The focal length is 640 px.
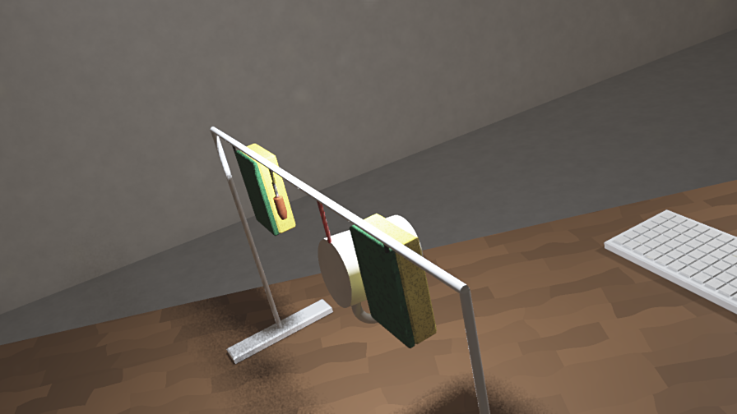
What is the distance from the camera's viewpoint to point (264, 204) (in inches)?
28.33

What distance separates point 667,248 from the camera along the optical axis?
2.953 feet

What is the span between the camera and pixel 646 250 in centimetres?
90.5

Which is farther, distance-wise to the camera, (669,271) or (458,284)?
(669,271)

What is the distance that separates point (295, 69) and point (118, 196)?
0.94m

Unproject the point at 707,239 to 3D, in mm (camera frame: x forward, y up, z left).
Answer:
(899, -46, -478)

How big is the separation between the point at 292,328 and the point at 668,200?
637 mm

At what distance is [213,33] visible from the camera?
8.662 ft

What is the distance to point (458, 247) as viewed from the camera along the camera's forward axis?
1045mm

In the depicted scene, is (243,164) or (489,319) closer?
(243,164)

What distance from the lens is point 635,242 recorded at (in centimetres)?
92.8

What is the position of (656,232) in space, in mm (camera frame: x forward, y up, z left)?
(938, -38, -424)

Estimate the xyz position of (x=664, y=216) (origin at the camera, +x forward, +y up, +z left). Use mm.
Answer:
(972, -14, -450)

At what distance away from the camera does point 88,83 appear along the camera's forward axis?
2.51 metres

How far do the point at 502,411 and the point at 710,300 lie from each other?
0.32 meters

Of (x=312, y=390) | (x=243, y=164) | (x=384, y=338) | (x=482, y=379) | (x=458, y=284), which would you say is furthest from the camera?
(x=384, y=338)

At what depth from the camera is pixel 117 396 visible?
34.98 inches

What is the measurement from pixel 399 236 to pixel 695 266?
1.818 feet

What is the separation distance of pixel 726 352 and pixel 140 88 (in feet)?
7.82

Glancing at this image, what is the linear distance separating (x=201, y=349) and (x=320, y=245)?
0.43 m

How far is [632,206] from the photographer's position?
104.6 cm

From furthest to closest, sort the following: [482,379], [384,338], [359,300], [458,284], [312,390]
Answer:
[384,338], [312,390], [359,300], [482,379], [458,284]

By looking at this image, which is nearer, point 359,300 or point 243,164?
point 359,300
